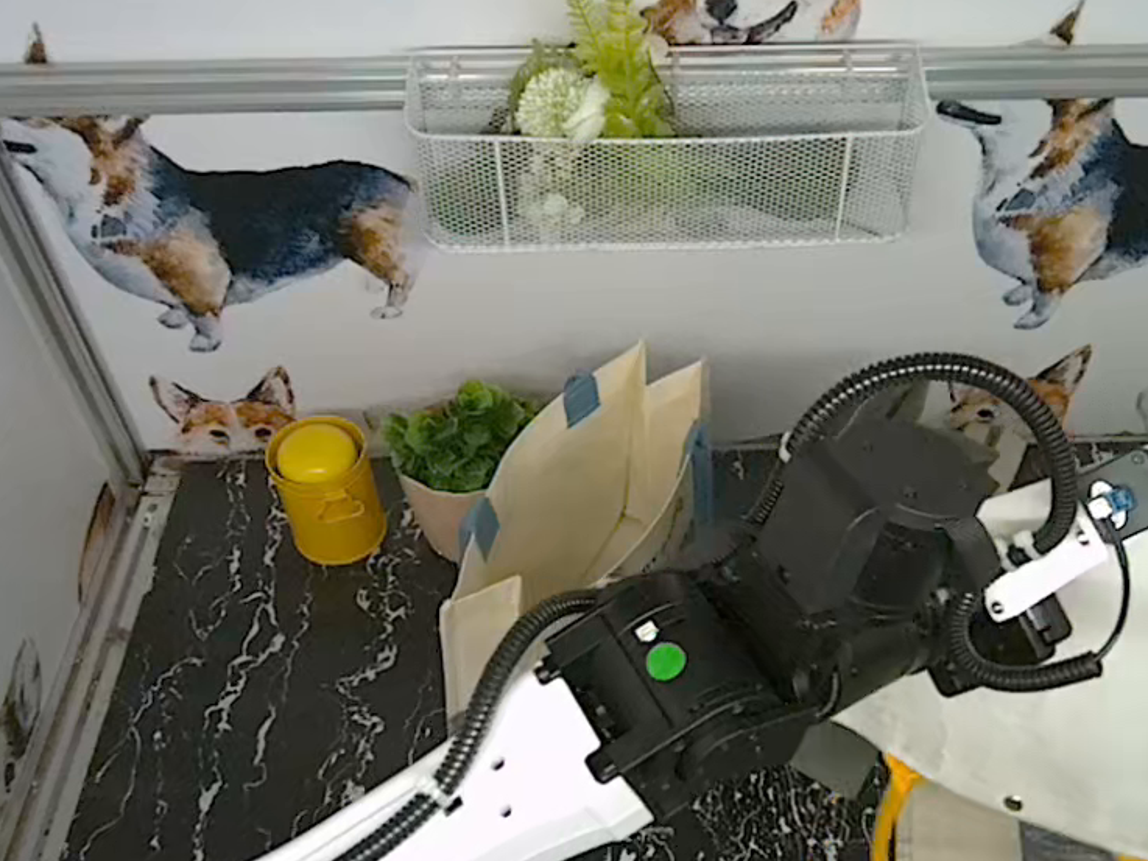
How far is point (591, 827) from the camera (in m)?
0.432
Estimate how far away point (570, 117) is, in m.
0.834
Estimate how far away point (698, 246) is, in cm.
93.7
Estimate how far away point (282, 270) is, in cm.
110.1
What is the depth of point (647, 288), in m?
1.124
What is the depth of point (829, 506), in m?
0.406
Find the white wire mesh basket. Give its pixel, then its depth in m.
(764, 145), 0.863 m
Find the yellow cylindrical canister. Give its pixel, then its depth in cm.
(331, 508), 108.4 cm
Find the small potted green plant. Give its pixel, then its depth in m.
(446, 456), 1.045 m
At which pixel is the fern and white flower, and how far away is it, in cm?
(574, 95), 84.0 cm
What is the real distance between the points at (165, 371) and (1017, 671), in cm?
96.5
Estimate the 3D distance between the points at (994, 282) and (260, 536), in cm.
77.0
